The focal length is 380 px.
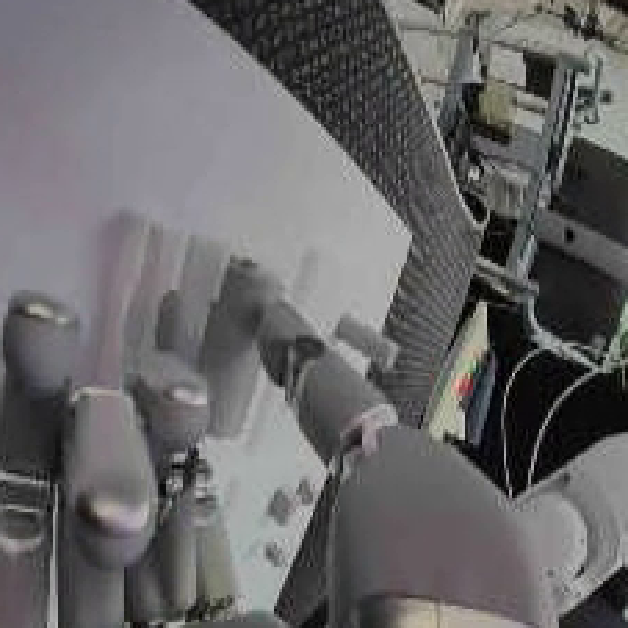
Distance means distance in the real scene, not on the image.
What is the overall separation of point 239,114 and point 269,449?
6.71 inches

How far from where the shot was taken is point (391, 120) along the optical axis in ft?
0.858

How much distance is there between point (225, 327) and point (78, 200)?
67 millimetres

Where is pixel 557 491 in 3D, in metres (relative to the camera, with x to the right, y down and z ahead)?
(0.269, 0.137, 0.340)

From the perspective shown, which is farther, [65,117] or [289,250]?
[289,250]

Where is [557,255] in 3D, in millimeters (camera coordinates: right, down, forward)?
(801, -178, 1108)

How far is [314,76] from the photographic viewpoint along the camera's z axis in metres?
0.183

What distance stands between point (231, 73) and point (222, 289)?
0.230 ft

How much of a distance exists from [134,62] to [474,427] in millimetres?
1770

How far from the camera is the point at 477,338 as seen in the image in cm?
146.9

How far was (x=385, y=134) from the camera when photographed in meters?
0.260

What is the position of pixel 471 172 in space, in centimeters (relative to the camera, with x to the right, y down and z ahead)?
(59.6, -43.3, 133.5)

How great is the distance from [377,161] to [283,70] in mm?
113

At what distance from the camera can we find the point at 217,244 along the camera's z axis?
0.461ft

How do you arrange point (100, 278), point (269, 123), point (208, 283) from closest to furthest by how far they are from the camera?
1. point (100, 278)
2. point (208, 283)
3. point (269, 123)

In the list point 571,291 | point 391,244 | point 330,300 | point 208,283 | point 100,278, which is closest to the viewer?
point 100,278

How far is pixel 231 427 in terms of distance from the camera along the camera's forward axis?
0.498 ft

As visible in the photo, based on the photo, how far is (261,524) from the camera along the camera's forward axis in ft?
0.879

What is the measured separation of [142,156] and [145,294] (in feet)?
0.132

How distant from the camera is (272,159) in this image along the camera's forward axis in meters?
0.169

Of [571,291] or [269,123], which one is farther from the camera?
[571,291]

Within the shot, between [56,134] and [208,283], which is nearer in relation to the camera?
[56,134]

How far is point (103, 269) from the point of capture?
11.5 cm
